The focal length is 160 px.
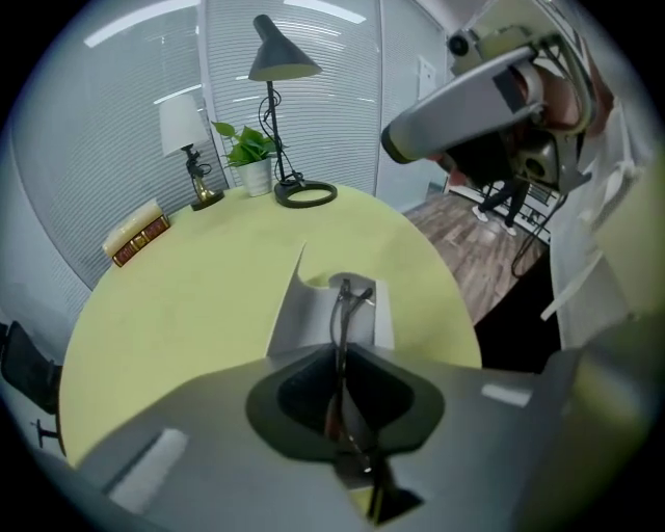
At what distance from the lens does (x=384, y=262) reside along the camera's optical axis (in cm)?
20.1

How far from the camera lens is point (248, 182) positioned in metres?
0.38

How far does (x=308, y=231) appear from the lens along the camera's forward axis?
26.0 centimetres

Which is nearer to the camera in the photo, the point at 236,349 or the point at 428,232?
the point at 236,349

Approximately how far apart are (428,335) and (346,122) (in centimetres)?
115.8

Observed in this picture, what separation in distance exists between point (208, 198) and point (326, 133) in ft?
2.49

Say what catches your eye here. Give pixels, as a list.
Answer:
- book (136,232)
- glasses (341,307)
- case (301,318)

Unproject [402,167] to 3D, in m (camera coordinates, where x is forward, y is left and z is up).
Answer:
(1.304, -0.647, 0.926)

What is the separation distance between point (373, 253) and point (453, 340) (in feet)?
0.47

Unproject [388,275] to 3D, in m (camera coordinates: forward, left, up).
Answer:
(0.184, -0.064, -0.015)

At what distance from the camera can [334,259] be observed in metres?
0.21

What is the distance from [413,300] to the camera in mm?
157

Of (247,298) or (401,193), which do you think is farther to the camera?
(401,193)

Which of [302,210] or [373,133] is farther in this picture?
[373,133]

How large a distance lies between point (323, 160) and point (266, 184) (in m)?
0.63

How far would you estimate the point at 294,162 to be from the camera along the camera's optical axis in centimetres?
79.4

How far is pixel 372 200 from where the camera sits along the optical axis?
35.0 cm

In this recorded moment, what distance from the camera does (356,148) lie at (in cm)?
93.7
